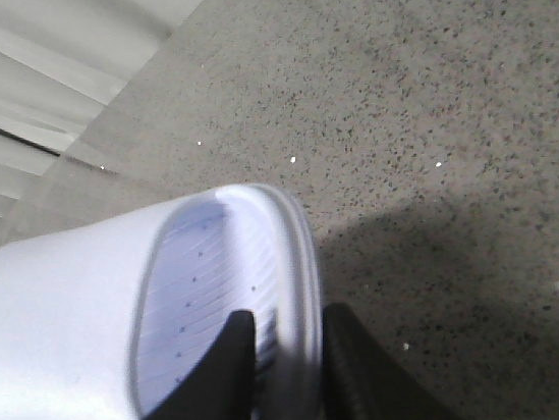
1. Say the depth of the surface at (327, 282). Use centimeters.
26.0 cm
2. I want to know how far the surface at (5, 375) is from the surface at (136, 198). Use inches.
16.3 in
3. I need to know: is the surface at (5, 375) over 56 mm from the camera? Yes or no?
Yes
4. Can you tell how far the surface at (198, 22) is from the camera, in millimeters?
583 mm
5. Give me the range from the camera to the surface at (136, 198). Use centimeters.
53.9 cm
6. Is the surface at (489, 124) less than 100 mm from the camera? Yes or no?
No
